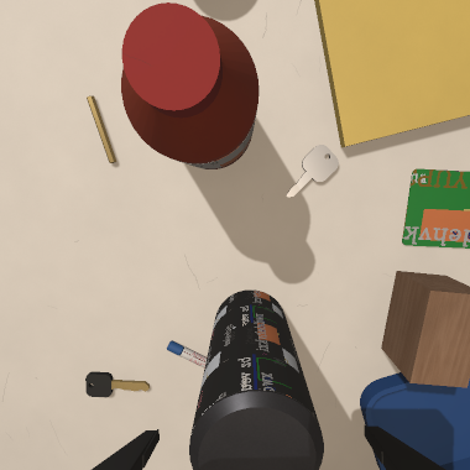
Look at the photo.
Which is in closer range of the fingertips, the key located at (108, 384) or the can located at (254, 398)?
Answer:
Given the key located at (108, 384) and the can located at (254, 398), the closer one to the gripper is the can.
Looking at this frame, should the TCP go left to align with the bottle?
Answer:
Yes
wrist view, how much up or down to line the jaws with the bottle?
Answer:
For the arm to point straight at the bottle, its up/down shift in the gripper's own frame is 12.2 cm up.
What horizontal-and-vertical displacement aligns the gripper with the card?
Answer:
Relative to where the gripper currently aims, the card lies 14.8 cm right and 10.4 cm up.
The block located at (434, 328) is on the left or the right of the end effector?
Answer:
To grasp the block located at (434, 328), the jaws have to slide right.
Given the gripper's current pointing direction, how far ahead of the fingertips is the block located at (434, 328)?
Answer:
The block located at (434, 328) lies ahead of the gripper tips, along the gripper axis, by 8.0 cm.
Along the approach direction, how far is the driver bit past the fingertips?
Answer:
Ignoring sideways offset, the driver bit is ahead of the fingertips along the gripper's pointing direction by 8.9 cm.
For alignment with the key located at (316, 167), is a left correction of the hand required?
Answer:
No
